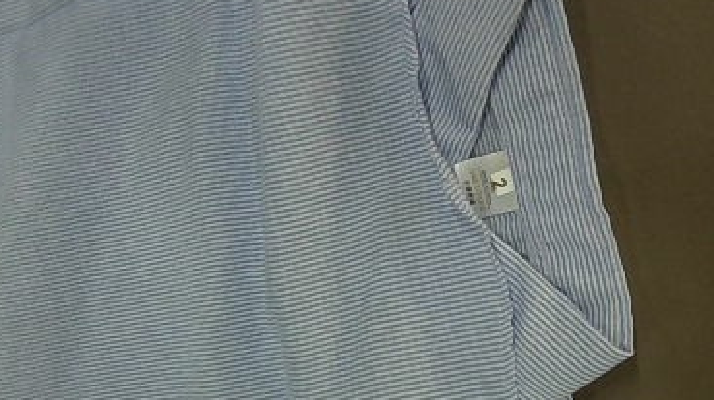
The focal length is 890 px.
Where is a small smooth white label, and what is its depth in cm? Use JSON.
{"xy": [486, 180], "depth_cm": 38.4}
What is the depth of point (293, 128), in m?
0.40
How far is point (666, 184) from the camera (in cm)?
35.4
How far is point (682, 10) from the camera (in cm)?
34.2
